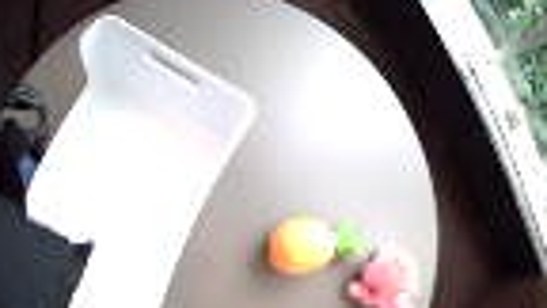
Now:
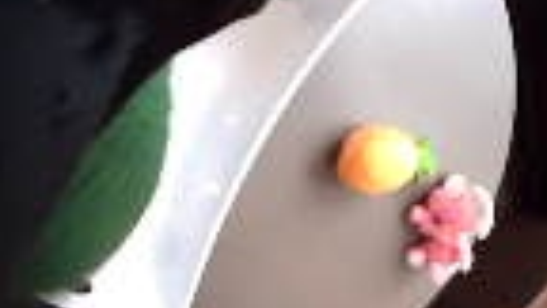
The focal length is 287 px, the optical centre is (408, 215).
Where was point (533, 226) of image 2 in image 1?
[511, 287]
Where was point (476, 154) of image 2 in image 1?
[402, 228]
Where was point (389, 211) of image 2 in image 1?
[326, 291]
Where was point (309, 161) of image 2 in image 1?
[246, 258]
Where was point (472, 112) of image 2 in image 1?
[387, 194]
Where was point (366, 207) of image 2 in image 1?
[303, 291]
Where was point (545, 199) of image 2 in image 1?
[519, 260]
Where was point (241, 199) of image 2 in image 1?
[195, 294]
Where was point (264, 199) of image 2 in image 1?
[213, 292]
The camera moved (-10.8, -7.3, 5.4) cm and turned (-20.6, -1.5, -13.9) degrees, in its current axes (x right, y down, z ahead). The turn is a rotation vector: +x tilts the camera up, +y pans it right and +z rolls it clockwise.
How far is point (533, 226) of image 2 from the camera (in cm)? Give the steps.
Match in image 1: (511, 287)
Lens distortion: too large to triangulate
Estimated depth ≈ 145.3 cm
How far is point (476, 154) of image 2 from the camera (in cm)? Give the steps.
Match in image 1: (402, 228)
Lens distortion: small
Corrected for the turn = (402, 228) rotated by (20.6, 1.5, 13.9) degrees = (419, 122)
Parallax in x = 419 - 476 = -57 px
Pixels from centre = 419 - 408 = 11 px
Depth = (focal length · move right - pixels from centre · move ahead) / parallax = (287 · (-10.8) - 11 · 5.4) / (-57) = (-3099.6 - 59.4) / (-57) = -3159 / (-57) = 55.4 cm
